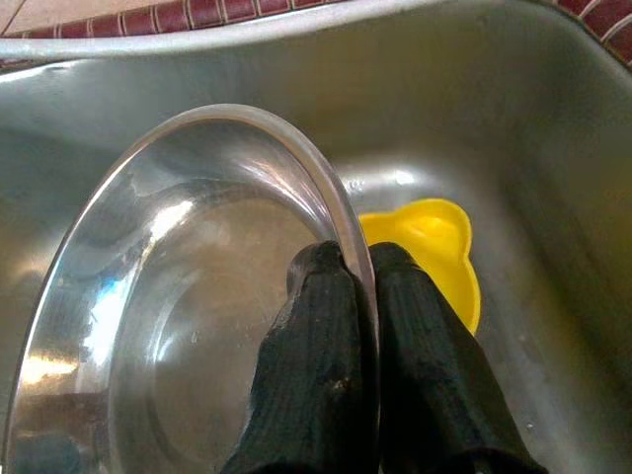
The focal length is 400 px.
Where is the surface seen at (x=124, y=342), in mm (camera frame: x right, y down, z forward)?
(-88, 52, 179)

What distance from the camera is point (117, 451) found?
159 millimetres

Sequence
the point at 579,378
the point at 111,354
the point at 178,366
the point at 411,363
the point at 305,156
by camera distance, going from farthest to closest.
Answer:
1. the point at 579,378
2. the point at 111,354
3. the point at 178,366
4. the point at 305,156
5. the point at 411,363

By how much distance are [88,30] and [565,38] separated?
26.0 centimetres

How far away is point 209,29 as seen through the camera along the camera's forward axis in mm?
209

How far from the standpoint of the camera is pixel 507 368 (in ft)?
0.751

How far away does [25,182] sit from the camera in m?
0.258

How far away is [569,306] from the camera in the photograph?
226 mm

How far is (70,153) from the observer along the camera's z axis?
25.3 cm

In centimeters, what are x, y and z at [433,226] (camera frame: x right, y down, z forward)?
(7.5, -0.2, 24.9)

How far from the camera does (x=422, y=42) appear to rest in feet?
0.715

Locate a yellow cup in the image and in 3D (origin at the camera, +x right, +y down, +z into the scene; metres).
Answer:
[434,248], at (0.074, 0.011, 0.241)

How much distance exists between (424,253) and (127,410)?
0.178 m

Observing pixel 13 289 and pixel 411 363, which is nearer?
pixel 411 363

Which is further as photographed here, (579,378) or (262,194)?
(579,378)

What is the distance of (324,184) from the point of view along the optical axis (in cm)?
9.1

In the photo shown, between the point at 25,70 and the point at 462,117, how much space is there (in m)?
0.260

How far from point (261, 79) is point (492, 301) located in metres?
0.198
